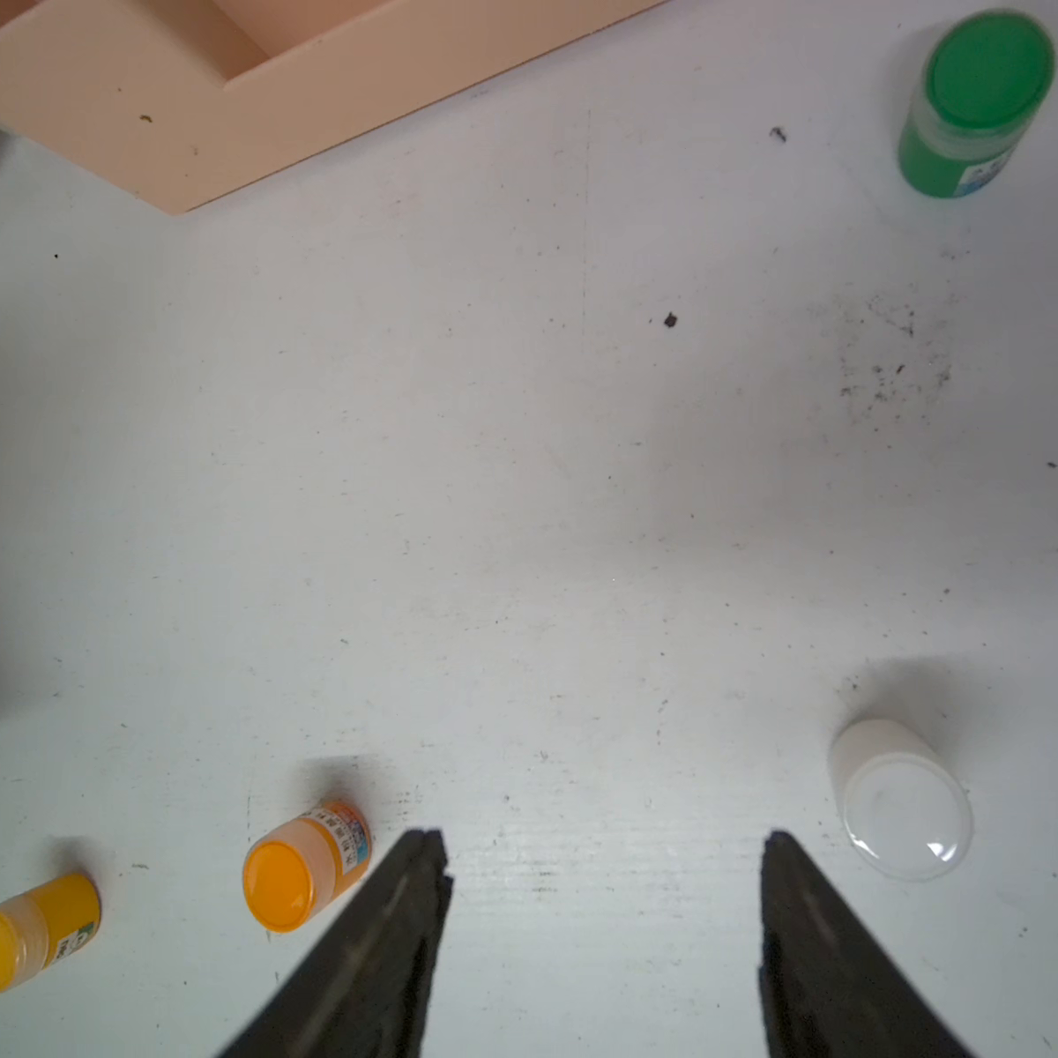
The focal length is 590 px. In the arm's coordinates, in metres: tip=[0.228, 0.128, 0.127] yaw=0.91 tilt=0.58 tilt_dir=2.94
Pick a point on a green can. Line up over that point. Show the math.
Green can: at (981, 90)
Where the gripper would land: (682, 695)
Gap right in the image ≈ 0.086 m
Gap up in the image ≈ 0.168 m
Image right, in the arm's axes = (cos(yaw), sin(yaw)) = (cos(0.91), sin(0.91)) = (0.614, 0.790)
Image up, in the arm's axes = (-sin(yaw), cos(yaw)) = (-0.790, 0.614)
Move = gap right × image right + gap up × image up = 0.086 × (0.614, 0.790) + 0.168 × (-0.790, 0.614) = (-0.080, 0.171) m
New position = tip + move = (0.228, 0.128) + (-0.080, 0.171) = (0.148, 0.299) m
Distance to move = √((-0.080)² + 0.171²) = 0.189 m
Lined up before the move (within 0.02 m)? 0.189 ≥ 0.02, so no
